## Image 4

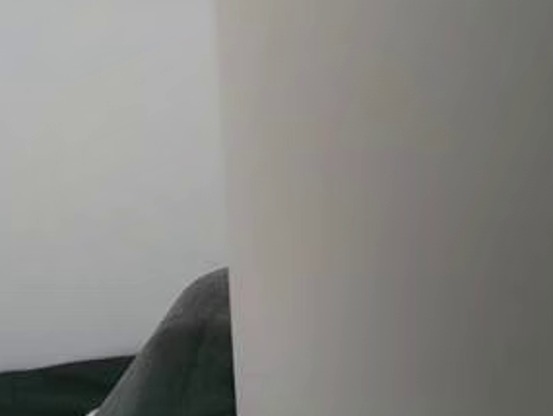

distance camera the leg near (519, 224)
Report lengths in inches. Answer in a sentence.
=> Looking through the camera, the leg near (519, 224) is about 2.2 inches away.
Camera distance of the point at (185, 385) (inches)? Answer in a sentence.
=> The point at (185, 385) appears at a camera distance of 2.6 inches.
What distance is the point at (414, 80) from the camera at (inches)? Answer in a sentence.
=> The point at (414, 80) has a depth from the camera of 2.1 inches.
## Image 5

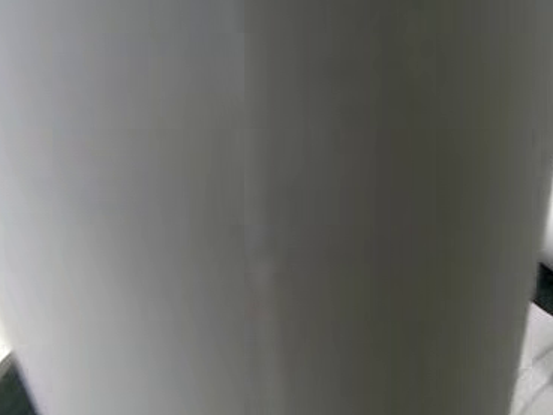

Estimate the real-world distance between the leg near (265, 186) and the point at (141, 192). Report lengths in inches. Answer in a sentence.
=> A straight line from the leg near (265, 186) to the point at (141, 192) would be 0.4 inches long.
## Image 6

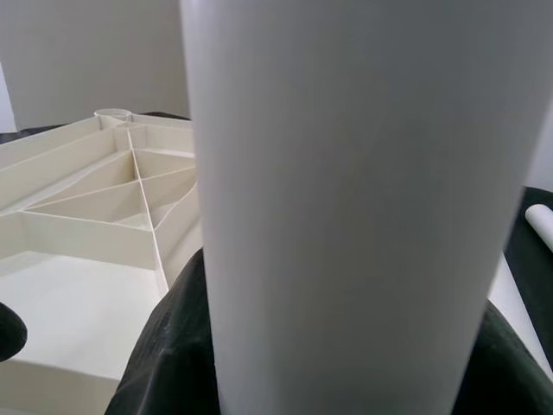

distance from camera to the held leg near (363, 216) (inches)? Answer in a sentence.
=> The depth of the held leg near (363, 216) is 1.9 inches.
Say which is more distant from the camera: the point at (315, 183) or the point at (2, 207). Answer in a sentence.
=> Of the point at (315, 183) and the point at (2, 207), the one farther from the camera is the point at (2, 207).
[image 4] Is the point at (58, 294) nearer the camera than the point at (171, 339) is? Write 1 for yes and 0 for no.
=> 0
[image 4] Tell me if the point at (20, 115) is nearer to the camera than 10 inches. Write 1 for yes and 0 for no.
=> 0
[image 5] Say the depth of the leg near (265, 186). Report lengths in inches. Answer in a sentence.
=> Measured from the camera, the leg near (265, 186) is 1.9 inches away.
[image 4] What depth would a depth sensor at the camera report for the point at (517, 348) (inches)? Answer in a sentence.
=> The distance from the camera to the point at (517, 348) is 2.3 inches.
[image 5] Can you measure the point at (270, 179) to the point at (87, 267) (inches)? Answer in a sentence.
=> The point at (270, 179) and the point at (87, 267) sit about 0.7 inches from each other.
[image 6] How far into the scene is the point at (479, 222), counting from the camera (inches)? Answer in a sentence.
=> The depth of the point at (479, 222) is 2.0 inches.
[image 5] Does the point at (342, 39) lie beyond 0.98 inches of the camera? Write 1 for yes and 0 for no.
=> 1
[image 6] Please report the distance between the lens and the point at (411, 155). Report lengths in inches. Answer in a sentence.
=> The camera is separated from the point at (411, 155) by 1.8 inches.
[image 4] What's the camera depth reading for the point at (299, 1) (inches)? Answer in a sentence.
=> Relative to the camera, the point at (299, 1) sits at a depth of 2.2 inches.
